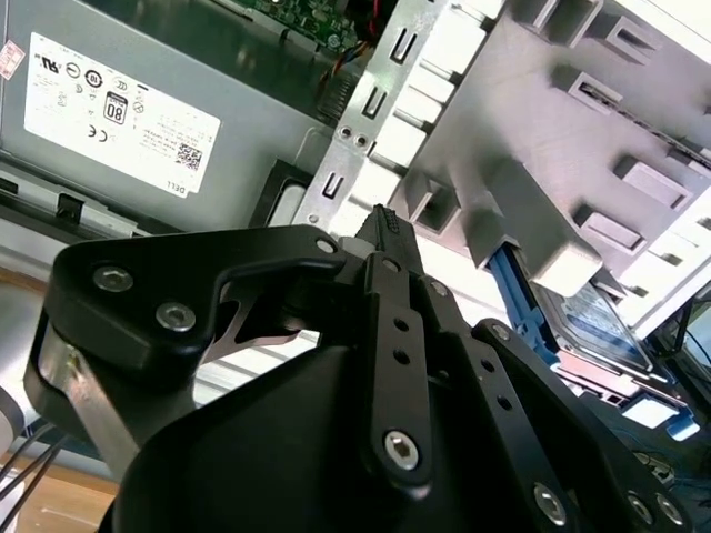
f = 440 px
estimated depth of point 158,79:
17.7 cm
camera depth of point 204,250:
9.3 cm
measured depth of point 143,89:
17.9 cm
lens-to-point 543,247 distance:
24.0 cm
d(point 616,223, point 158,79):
34.5 cm
